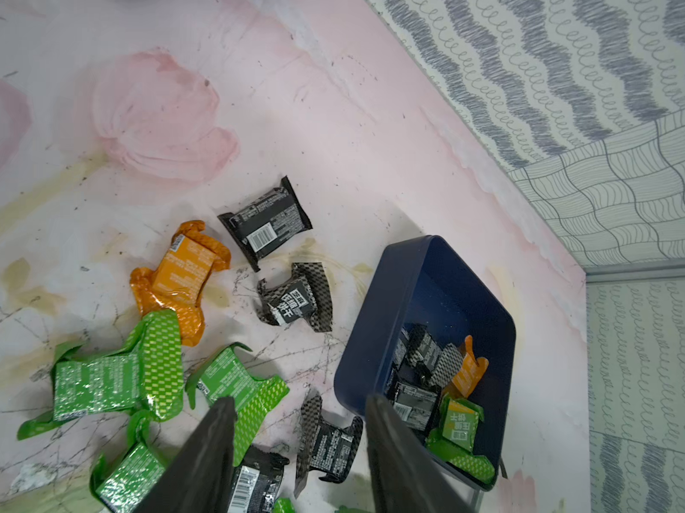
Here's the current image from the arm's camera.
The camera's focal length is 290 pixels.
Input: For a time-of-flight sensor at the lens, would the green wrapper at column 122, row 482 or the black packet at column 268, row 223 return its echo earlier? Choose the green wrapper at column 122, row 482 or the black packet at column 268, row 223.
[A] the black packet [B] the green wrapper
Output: [B] the green wrapper
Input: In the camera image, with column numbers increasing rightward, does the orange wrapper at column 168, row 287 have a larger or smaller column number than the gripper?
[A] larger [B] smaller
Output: [B] smaller
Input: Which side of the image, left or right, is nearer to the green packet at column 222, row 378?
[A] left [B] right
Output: [A] left
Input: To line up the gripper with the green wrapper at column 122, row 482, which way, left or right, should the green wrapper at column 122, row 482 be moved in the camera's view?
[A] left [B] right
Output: [B] right
